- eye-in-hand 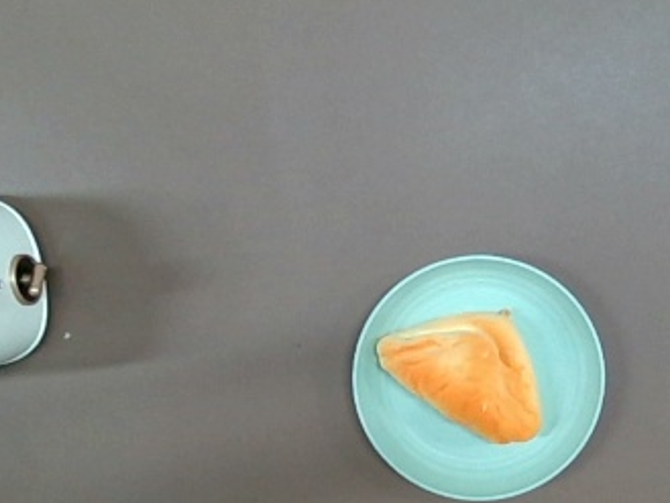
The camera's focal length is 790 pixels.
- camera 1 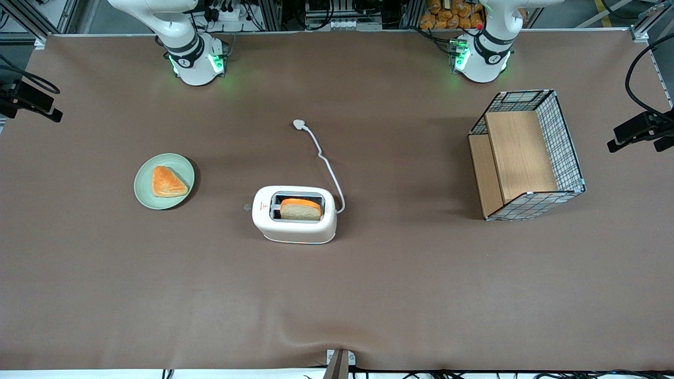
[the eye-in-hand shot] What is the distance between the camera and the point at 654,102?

It's roughly 59.0 centimetres from the lens.

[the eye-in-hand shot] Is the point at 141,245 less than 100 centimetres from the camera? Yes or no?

Yes

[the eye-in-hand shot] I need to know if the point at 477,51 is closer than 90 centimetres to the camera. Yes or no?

Yes

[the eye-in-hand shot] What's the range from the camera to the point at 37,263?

The point at 37,263 sits about 65.1 centimetres away.

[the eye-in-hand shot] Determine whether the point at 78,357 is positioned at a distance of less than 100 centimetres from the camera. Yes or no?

Yes

